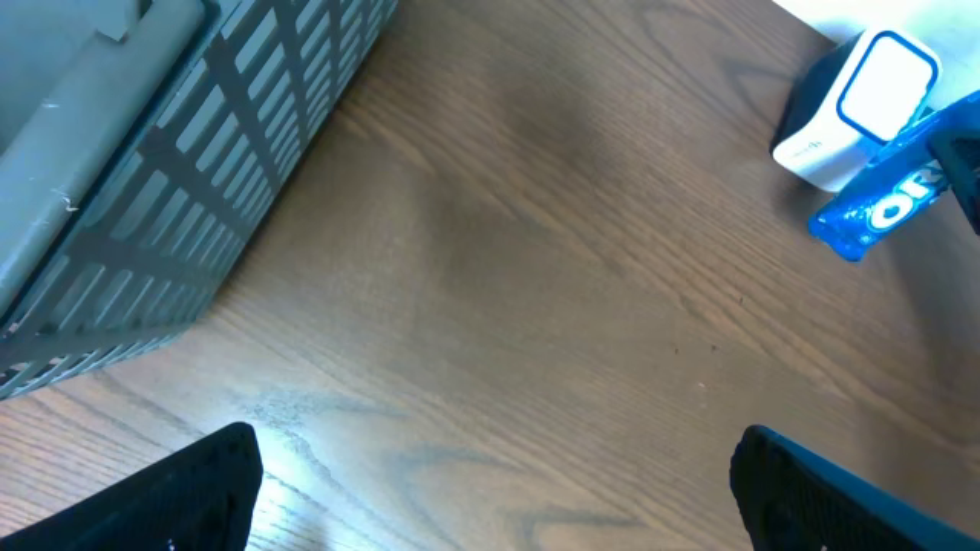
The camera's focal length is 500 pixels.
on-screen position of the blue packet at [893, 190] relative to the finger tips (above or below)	above
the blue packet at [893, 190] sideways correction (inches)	right by 12.0
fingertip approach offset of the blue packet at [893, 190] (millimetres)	296
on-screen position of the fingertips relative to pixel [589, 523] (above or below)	above
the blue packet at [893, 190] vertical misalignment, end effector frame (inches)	down by 1.3
